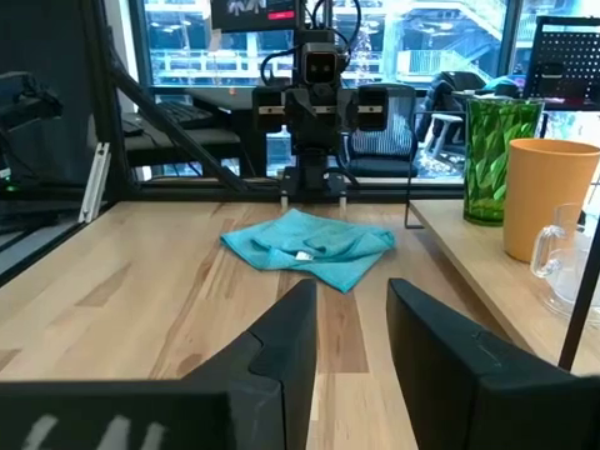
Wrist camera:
Could you estimate how far the spot at (x=470, y=31) is from the camera in mm? Just the number.
3488
what is distance of the spot at (x=593, y=69) to the camera
In mm, please. Just the number.
2146
What's the camera-distance offset of the spot at (x=389, y=156) beyond the spot at (x=68, y=326) in mm? Just the number.
2933
The spot at (x=158, y=371) or the spot at (x=254, y=204), farther from camera?
spot at (x=254, y=204)
Estimate, in the real 3D scene, the distance from the spot at (x=298, y=289) to the spot at (x=470, y=31). In mm, please. Just the number.
4086
